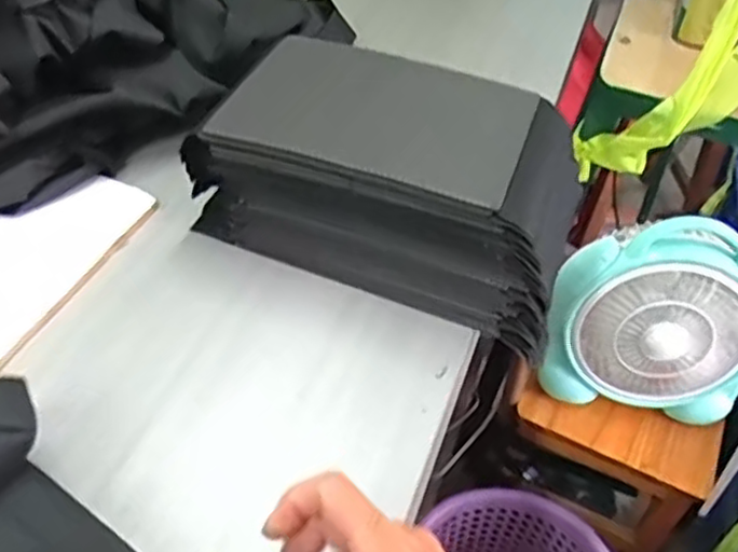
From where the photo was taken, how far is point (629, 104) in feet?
2.554

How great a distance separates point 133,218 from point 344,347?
209 millimetres

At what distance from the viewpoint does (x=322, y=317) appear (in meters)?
0.551

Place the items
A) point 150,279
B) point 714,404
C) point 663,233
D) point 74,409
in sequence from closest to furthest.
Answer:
1. point 74,409
2. point 150,279
3. point 663,233
4. point 714,404

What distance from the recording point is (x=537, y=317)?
1.756ft

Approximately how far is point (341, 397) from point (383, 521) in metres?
0.174

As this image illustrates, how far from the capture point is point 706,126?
767 mm

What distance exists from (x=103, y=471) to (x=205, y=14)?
40.3 cm

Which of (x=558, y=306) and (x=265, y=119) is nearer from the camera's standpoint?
(x=265, y=119)

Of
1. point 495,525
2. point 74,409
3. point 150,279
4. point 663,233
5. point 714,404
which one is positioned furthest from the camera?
point 495,525

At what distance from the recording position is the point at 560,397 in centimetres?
87.2

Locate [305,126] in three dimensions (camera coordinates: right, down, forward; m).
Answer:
(-0.052, -0.124, 0.627)

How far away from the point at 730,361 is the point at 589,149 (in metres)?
0.279

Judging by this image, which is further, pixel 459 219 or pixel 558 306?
pixel 558 306

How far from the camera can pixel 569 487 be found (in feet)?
3.973

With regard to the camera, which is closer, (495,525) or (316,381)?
(316,381)

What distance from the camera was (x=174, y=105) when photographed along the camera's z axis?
638 millimetres

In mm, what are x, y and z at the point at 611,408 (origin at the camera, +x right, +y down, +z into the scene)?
(278, 152, 865)

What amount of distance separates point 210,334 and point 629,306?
46.2 cm

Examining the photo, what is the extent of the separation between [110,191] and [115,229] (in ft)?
0.140

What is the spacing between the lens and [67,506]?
1.292 ft

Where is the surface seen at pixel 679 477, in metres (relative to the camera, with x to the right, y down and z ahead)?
(0.336, 0.218, 0.817)

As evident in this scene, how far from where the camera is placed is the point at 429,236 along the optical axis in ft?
1.731
